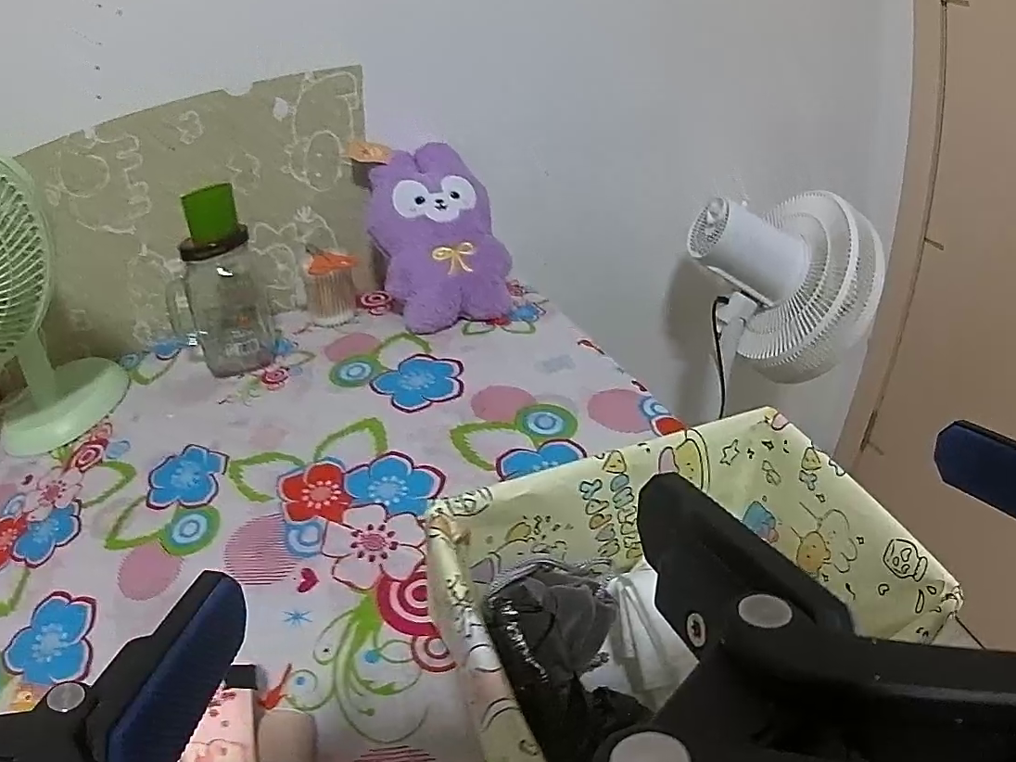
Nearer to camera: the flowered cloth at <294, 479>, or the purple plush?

The flowered cloth

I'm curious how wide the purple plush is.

117 millimetres

